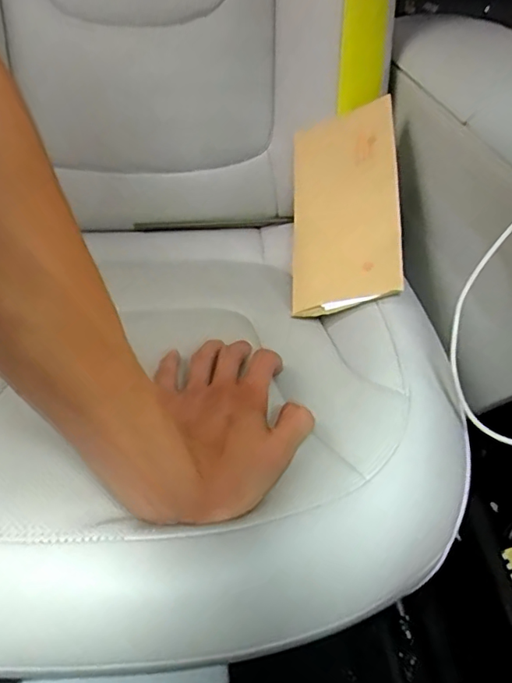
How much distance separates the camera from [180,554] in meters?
0.306

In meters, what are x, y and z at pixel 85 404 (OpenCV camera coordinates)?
(-0.083, 0.031, 0.263)

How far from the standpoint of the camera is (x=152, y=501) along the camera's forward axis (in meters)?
0.300

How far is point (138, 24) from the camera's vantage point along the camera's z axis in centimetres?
59.8

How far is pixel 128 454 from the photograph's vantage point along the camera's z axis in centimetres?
28.5

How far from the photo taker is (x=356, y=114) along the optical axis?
22.32 inches

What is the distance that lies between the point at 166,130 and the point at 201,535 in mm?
461

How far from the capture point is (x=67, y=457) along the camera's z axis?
0.340 m

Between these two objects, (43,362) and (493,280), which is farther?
(493,280)

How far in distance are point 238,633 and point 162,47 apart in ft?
1.958

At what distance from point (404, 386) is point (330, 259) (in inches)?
7.12

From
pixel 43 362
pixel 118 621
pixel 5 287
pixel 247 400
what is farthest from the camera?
pixel 247 400

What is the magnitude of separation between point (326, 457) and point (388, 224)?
0.792ft

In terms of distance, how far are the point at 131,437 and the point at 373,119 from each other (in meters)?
0.423

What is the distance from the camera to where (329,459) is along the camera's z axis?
348mm

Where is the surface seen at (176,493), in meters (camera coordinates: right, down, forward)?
(-0.044, 0.084, 0.298)

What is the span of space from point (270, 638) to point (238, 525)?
0.062 metres

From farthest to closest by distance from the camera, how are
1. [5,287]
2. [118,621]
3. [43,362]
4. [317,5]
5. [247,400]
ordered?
[317,5]
[247,400]
[118,621]
[43,362]
[5,287]

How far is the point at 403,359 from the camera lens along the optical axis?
0.412 meters

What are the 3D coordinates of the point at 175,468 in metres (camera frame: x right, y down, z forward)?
(-0.044, 0.069, 0.295)

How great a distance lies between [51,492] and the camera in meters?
0.319

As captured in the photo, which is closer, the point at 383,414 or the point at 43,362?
the point at 43,362

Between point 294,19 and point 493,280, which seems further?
point 294,19
